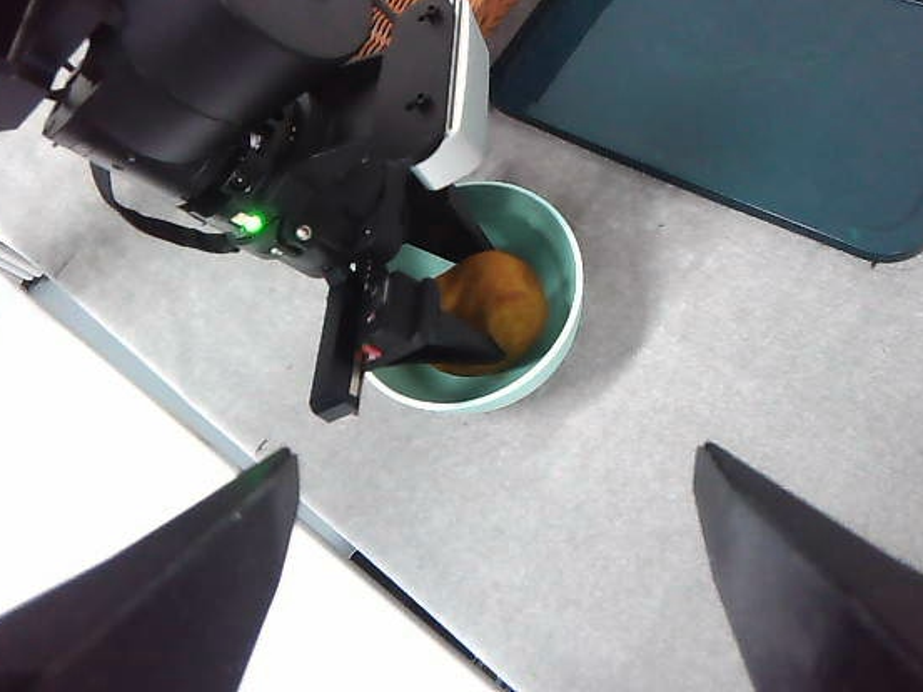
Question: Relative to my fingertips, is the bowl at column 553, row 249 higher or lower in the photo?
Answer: higher

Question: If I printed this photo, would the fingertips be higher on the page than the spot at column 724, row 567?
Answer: yes

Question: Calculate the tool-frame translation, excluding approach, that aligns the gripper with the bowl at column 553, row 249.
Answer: 1.1 inches right, then 1.8 inches down

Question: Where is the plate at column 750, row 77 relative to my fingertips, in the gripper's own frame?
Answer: 5.6 inches right, then 1.2 inches up, then 13.0 inches forward

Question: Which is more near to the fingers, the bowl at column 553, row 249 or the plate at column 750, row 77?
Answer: the bowl

